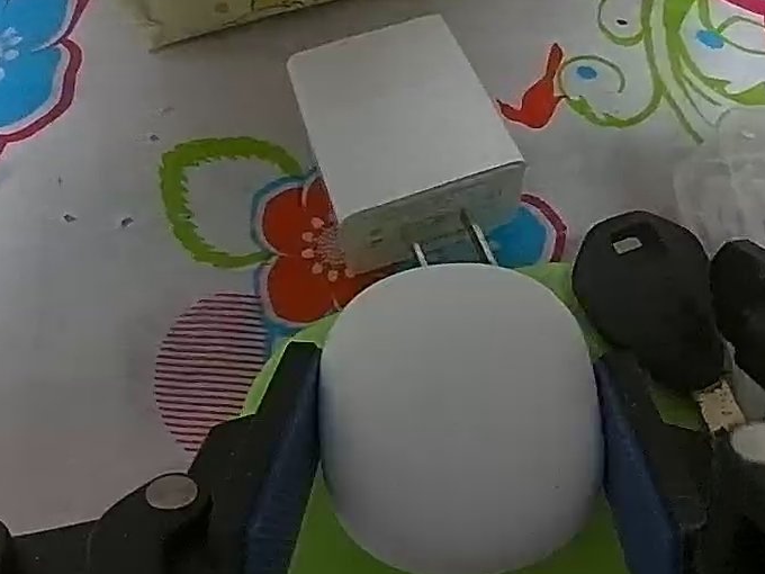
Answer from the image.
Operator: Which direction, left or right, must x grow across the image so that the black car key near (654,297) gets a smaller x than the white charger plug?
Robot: left
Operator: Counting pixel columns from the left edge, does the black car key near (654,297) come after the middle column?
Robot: yes
